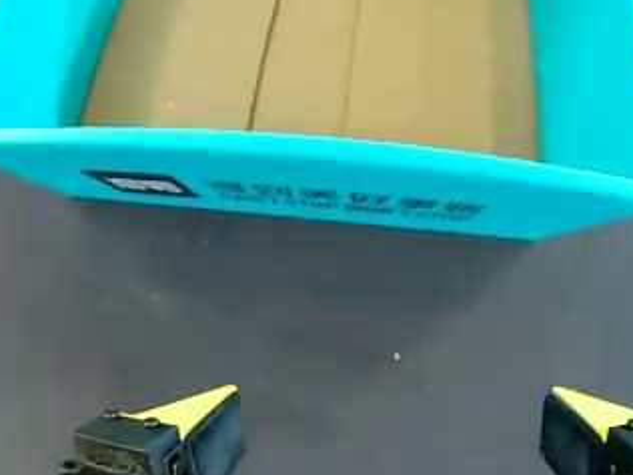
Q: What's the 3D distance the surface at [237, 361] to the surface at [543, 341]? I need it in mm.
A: Approximately 218mm.
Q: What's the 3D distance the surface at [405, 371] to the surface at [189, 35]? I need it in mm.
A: Approximately 296mm.
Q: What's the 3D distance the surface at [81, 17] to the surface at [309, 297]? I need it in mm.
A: Approximately 270mm.
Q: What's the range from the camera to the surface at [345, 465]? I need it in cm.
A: Its depth is about 26.6cm.
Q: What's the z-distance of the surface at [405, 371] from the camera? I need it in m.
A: Depth: 0.272m.
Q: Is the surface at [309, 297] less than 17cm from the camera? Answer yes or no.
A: No.
